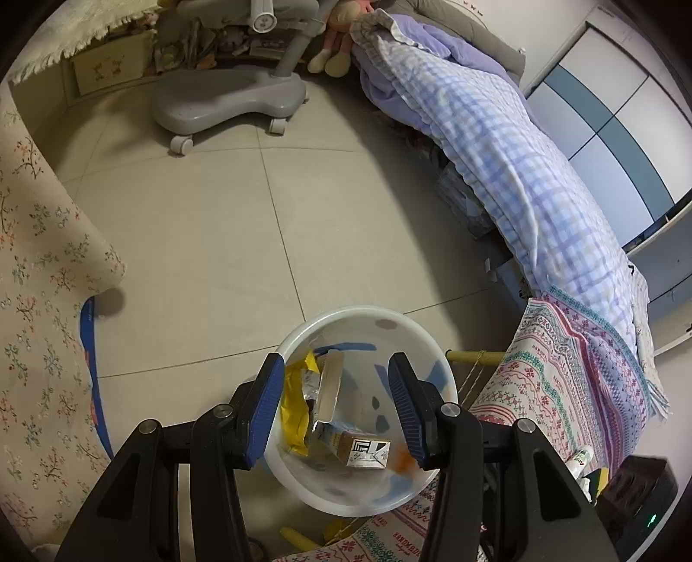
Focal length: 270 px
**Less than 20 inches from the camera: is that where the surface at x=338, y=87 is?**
no

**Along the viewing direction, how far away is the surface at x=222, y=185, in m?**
0.603 metres

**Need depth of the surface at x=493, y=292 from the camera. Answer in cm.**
81.3 centimetres

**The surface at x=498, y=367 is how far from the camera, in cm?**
33.2 centimetres

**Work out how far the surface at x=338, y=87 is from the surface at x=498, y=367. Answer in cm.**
139.4 centimetres

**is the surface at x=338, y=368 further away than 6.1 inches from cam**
yes

